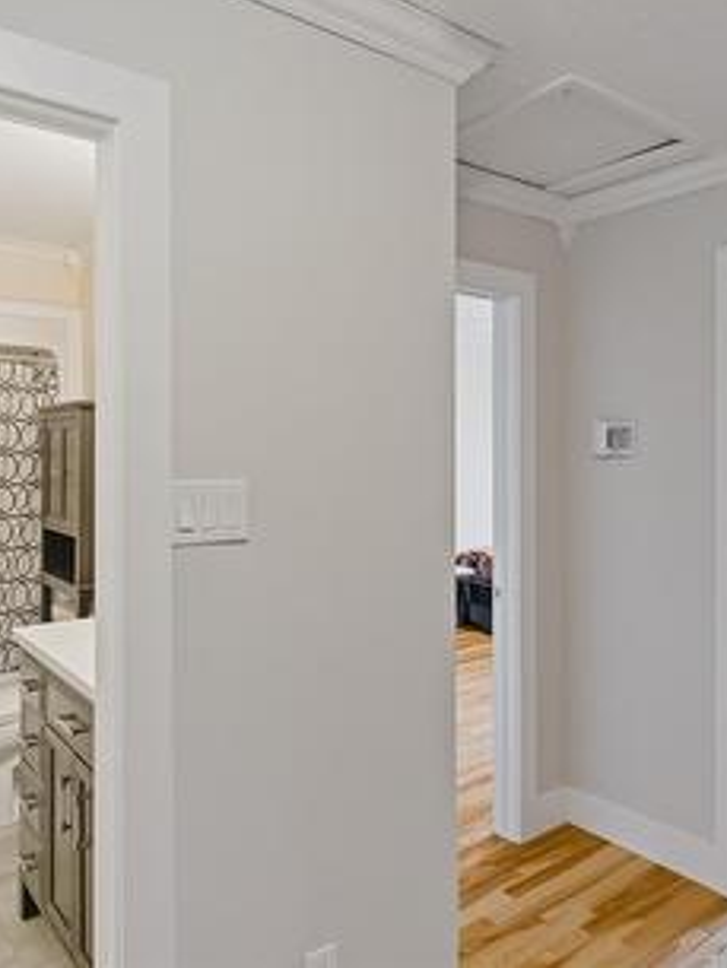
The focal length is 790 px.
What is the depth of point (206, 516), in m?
1.506
